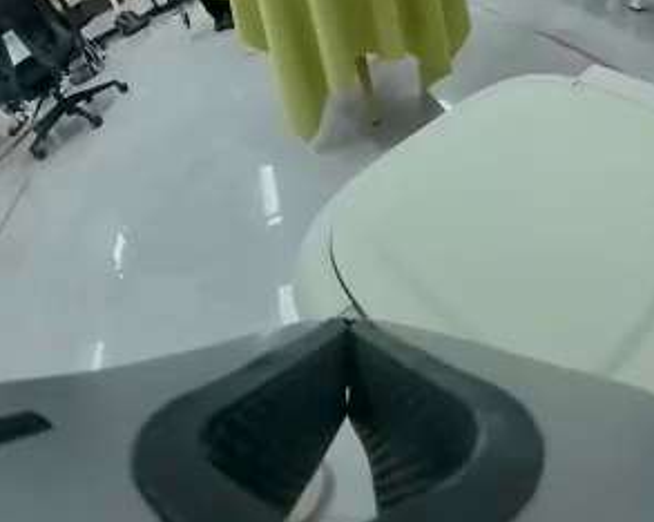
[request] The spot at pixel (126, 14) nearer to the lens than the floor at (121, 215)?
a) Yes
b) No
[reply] b)
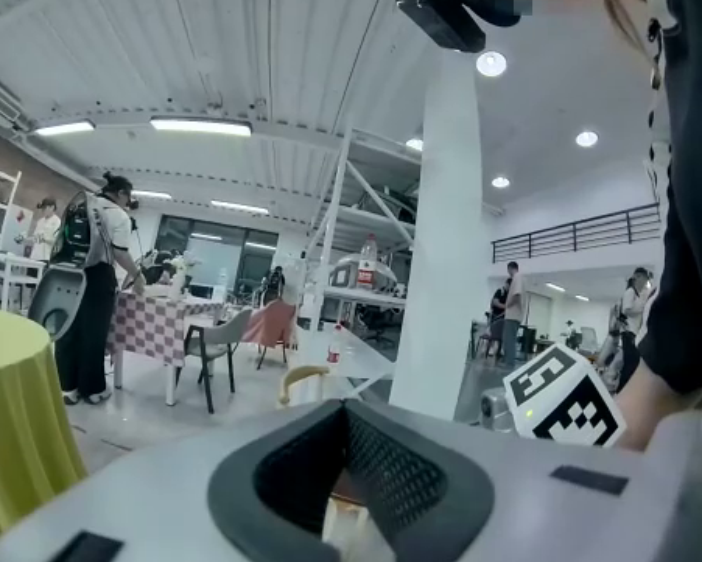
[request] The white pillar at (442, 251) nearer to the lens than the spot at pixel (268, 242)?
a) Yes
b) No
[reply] a)
